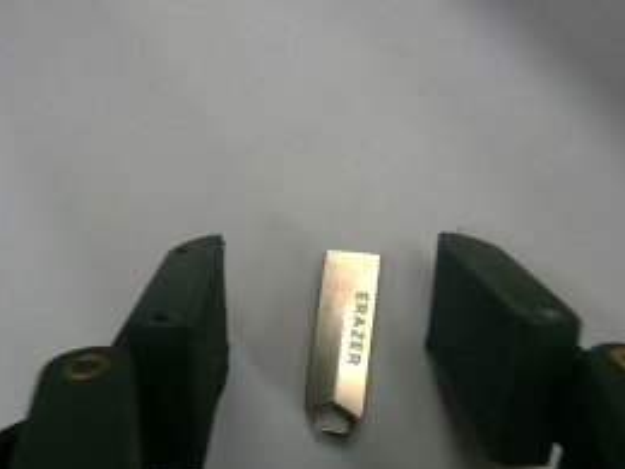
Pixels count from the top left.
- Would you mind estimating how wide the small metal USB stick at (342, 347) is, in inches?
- The small metal USB stick at (342, 347): about 0.5in.
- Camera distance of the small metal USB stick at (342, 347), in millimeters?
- The camera is 107mm from the small metal USB stick at (342, 347).
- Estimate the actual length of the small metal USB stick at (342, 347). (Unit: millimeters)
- Probably 38mm.
